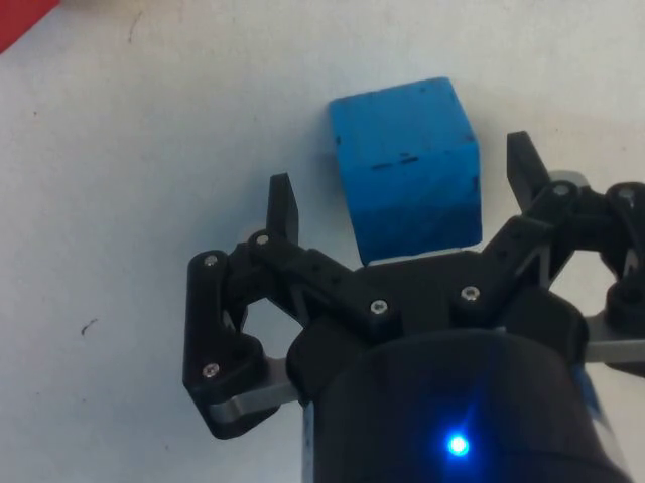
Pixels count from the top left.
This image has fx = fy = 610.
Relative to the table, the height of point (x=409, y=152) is 47 mm.
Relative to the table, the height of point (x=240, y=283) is 101 mm.
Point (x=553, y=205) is 97 mm above the table.
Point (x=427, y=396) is 165 mm above the table.
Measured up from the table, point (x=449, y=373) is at 161 mm.
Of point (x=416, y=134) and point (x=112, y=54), point (x=416, y=134) is higher.
